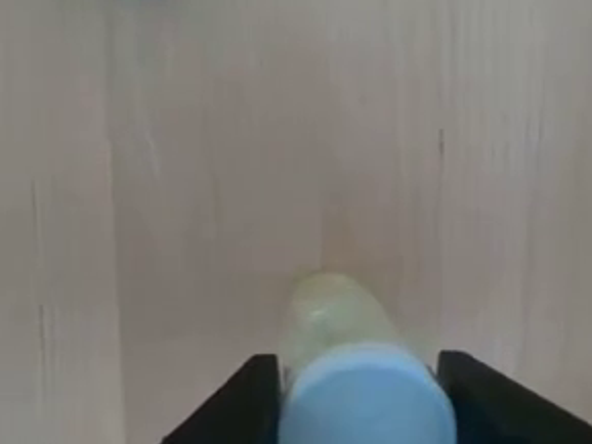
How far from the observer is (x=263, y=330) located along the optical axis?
15.1 cm

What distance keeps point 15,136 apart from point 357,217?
3.02 inches

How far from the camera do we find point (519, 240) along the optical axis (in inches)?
5.90

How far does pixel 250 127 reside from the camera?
14.5 centimetres

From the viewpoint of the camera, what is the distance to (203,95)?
0.473ft

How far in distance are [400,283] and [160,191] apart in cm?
5.8

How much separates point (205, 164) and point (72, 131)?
30 mm

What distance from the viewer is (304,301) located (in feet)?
0.47

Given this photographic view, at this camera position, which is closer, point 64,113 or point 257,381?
point 257,381

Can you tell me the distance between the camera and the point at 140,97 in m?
0.14

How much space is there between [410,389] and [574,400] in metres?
0.09

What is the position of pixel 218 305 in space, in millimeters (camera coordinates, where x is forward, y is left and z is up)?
(150, 18, -19)

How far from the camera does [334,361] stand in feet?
0.28

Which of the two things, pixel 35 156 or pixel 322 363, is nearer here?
pixel 322 363

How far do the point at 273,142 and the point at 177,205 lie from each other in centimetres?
2.5

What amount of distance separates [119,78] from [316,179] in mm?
47

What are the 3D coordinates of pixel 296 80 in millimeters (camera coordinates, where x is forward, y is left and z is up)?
(144, 0, 30)

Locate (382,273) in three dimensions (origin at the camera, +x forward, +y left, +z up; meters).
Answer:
(0.150, -0.020, -0.012)

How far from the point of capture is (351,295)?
141 mm

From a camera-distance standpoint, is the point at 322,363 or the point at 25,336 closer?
the point at 322,363

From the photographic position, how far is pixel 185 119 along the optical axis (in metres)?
0.14
